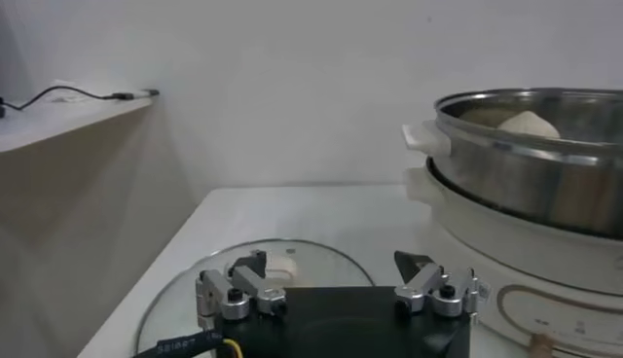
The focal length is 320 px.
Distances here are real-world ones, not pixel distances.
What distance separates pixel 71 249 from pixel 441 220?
0.920m

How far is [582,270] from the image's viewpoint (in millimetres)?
256

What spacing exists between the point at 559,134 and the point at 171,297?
1.861 feet

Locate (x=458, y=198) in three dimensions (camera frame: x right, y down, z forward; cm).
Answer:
(14.1, 1.6, 31.0)

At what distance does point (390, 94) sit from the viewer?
0.627 m

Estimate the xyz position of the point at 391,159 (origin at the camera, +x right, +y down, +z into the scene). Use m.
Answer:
(0.164, -0.049, 0.678)

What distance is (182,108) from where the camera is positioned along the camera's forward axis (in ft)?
2.191

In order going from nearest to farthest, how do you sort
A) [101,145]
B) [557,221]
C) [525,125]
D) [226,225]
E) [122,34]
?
[557,221] < [525,125] < [226,225] < [122,34] < [101,145]

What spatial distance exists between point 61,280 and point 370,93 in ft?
3.131

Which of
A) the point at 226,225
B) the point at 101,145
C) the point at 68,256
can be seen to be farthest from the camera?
the point at 68,256

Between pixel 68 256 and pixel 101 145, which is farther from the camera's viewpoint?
pixel 68 256

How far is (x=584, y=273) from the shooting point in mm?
256

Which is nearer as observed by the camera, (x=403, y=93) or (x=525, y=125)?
(x=525, y=125)

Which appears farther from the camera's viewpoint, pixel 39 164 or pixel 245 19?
pixel 39 164

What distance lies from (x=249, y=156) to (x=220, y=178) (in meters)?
0.089

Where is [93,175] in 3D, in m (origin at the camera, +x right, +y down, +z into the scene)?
(-0.515, -0.015, 0.740)

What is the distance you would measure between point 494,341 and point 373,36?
1.681ft

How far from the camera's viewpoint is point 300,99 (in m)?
0.645

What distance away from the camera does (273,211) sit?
1.994 feet

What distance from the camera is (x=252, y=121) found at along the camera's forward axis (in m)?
0.669

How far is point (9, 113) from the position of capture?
1.680 feet

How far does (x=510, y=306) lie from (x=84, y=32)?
82.7 centimetres

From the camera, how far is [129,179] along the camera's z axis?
738 mm
